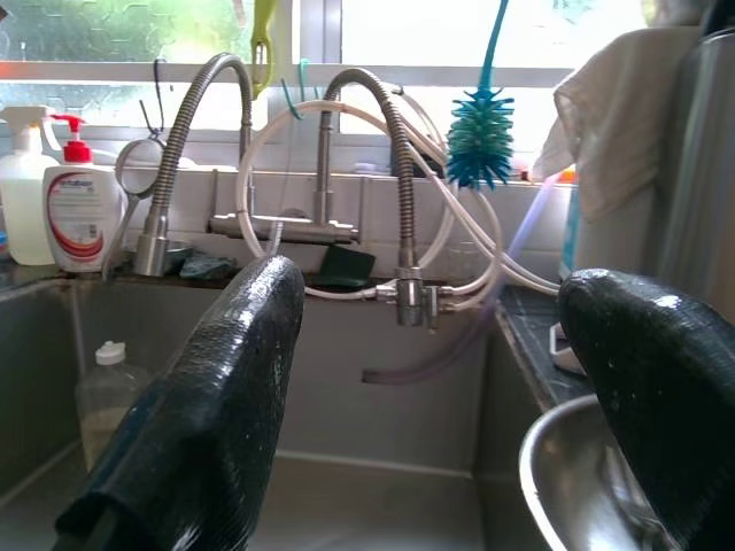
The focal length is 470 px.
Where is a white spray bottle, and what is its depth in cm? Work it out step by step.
Position in the image: (24, 167)
Opposite edges: (29, 106), (29, 264)
Apparent span = 264 − 106 = 158 px
Real span ≈ 19.3 cm
Depth = focal length × real span ÷ apparent span = 470 × 19.3 ÷ 158 = 57.4 cm
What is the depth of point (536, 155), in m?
0.544
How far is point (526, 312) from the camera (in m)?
0.456
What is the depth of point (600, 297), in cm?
8.4
